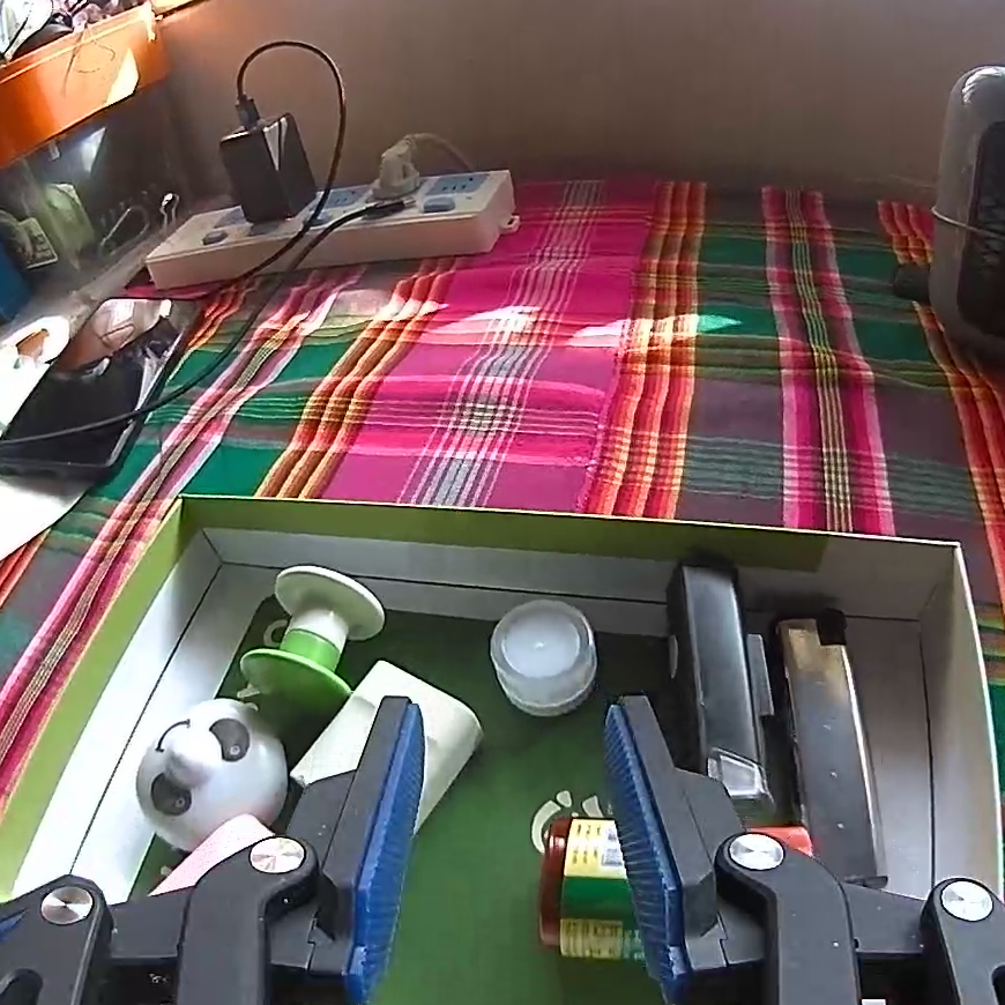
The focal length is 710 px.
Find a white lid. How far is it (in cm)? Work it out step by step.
Pixel: (541, 644)
Edges: (533, 600), (555, 714)
Size in pixels = sqrt((555 - 533)^2 + (714 - 600)^2) = 116 px
Actual size: about 3.1 cm
Distance from the camera = focal length * actual size / size in pixels = 710 * 3.1 / 116 = 19.0 cm
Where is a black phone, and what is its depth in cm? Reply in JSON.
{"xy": [117, 362], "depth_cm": 33.8}
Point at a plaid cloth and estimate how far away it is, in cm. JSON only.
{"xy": [675, 347], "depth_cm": 28.8}
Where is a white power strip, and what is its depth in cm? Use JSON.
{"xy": [463, 210], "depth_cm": 36.8}
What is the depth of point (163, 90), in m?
0.494
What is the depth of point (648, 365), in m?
0.285
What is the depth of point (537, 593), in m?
0.206
